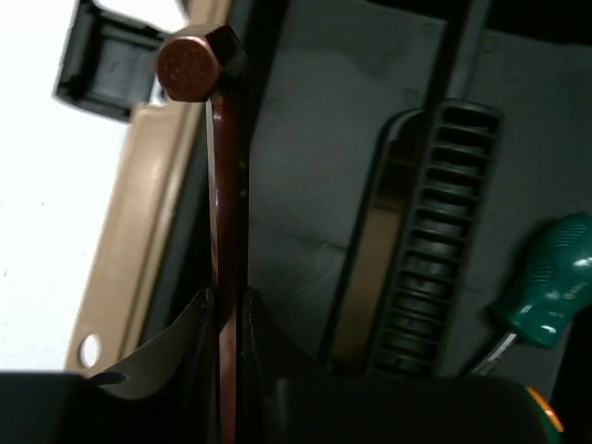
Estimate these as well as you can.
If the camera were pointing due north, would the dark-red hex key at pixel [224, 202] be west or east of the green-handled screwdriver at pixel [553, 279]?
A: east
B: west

B: west

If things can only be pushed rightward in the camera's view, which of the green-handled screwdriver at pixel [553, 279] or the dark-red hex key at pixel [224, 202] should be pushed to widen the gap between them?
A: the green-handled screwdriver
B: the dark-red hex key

A: the green-handled screwdriver

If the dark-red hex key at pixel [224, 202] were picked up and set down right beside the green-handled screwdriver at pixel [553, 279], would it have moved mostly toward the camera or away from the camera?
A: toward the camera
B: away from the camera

B: away from the camera

